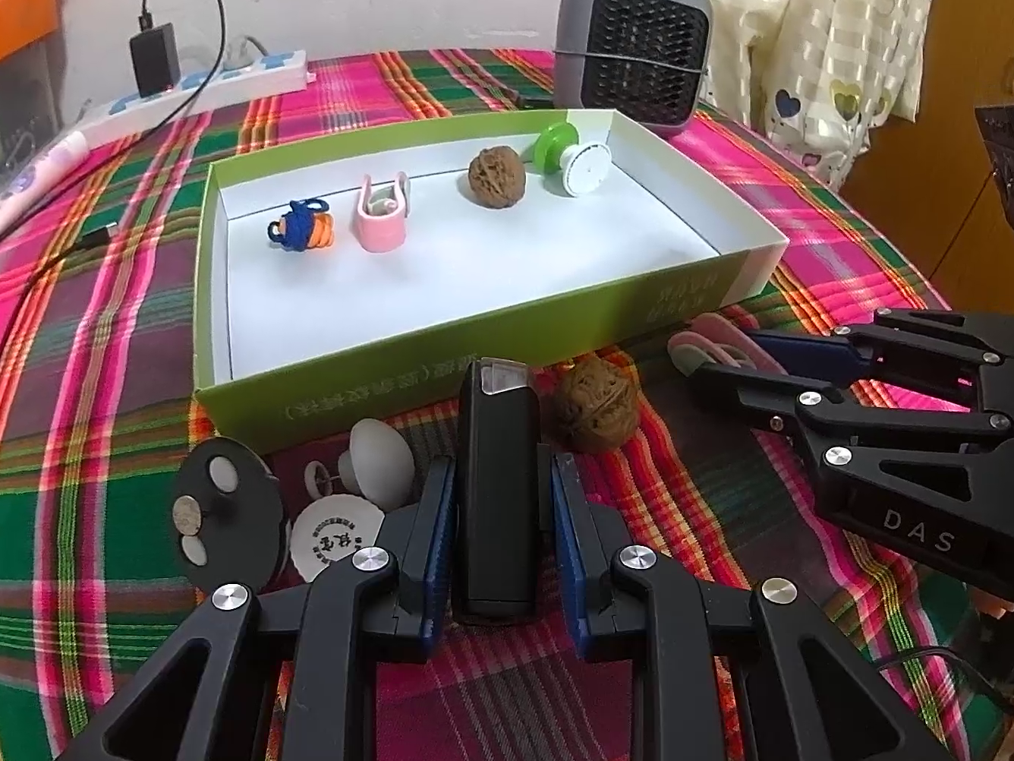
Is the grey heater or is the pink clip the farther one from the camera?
the grey heater
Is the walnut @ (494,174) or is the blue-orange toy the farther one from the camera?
the walnut
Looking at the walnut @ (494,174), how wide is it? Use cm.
2.8 centimeters
